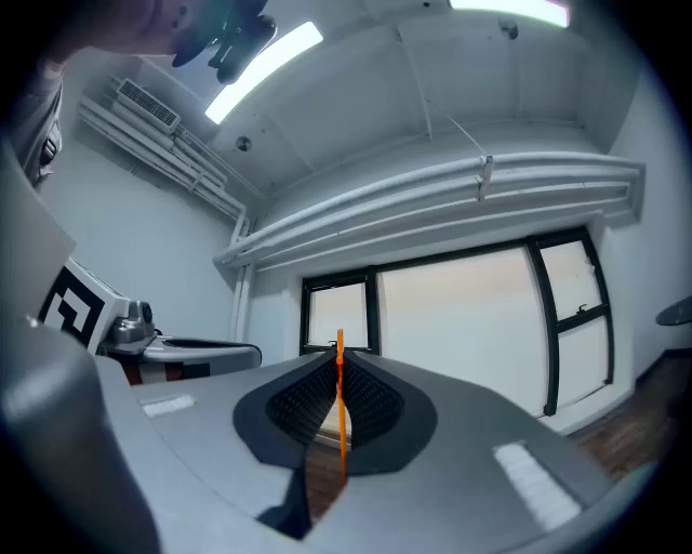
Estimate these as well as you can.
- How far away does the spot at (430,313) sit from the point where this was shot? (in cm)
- 137 cm
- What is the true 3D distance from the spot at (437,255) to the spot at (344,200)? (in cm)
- 101 cm
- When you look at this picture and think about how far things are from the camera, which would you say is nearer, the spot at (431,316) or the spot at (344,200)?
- the spot at (344,200)
